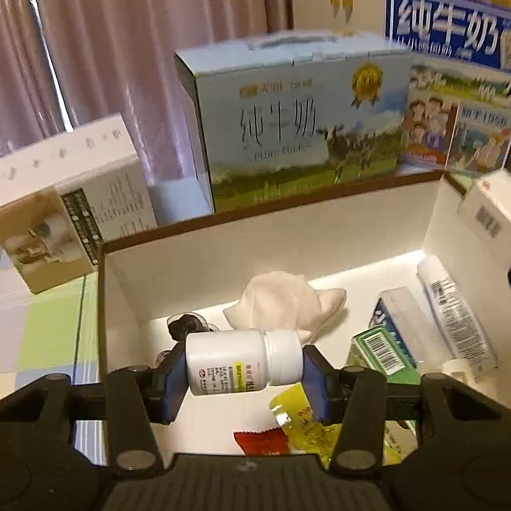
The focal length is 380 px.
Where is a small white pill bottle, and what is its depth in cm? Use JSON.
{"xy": [224, 360], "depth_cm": 14.1}
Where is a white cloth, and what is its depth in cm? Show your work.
Pixel: (277, 299)
Opposite edges: (242, 296), (334, 316)
Apparent size = sqrt((334 - 242)^2 + (316 - 296)^2) = 94 px
Real size ≈ 8.9 cm
Distance from the camera = focal length * real size / apparent size = 380 * 8.9 / 94 = 36.0 cm
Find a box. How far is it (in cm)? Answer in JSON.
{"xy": [70, 192], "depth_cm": 35.5}
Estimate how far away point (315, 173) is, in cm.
46.5
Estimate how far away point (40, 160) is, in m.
0.38
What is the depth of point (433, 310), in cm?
36.5
